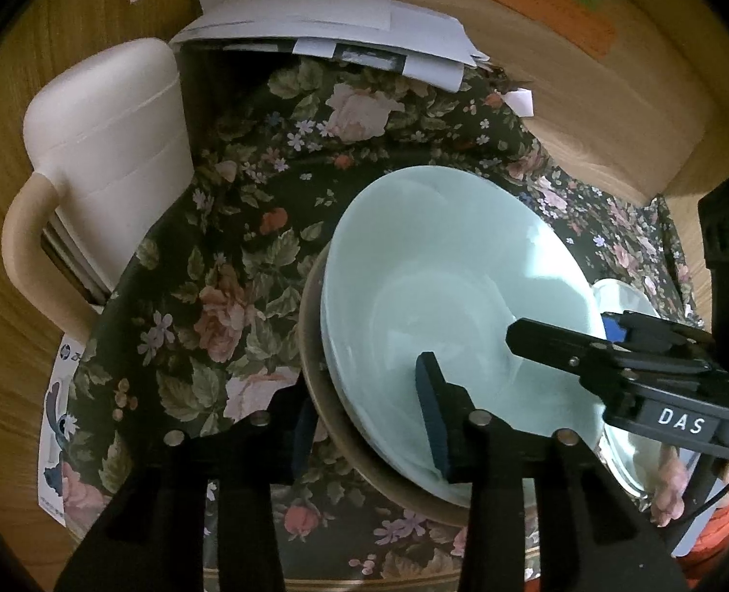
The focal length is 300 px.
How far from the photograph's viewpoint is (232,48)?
5.10 inches

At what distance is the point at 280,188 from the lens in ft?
0.714

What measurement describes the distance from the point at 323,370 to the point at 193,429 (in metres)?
0.107

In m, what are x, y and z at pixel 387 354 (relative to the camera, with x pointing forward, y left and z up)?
(0.129, -0.010, -0.026)

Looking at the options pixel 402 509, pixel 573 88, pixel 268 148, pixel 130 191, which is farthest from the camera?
pixel 573 88

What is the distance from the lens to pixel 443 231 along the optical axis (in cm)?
14.6

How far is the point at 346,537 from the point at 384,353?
0.322ft

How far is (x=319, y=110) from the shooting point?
19.8 cm

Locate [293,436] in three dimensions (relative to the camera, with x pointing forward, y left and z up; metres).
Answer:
(0.073, 0.019, -0.038)

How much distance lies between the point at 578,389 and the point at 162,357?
212mm

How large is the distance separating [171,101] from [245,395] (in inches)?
5.59

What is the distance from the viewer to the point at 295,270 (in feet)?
0.589

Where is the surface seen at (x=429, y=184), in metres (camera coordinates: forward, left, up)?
(0.127, -0.030, 0.051)

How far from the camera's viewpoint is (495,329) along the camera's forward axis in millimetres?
153

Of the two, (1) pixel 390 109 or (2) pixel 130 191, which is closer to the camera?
(2) pixel 130 191

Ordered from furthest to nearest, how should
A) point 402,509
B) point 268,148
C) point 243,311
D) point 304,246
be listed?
point 268,148 > point 304,246 > point 243,311 > point 402,509

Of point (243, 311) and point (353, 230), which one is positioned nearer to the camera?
point (353, 230)

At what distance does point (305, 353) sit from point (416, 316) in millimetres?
68

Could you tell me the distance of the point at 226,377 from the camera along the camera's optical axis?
0.147 metres

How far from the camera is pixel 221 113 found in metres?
0.185

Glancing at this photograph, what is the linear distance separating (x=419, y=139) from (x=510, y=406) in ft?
0.743

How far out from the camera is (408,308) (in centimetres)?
14.3
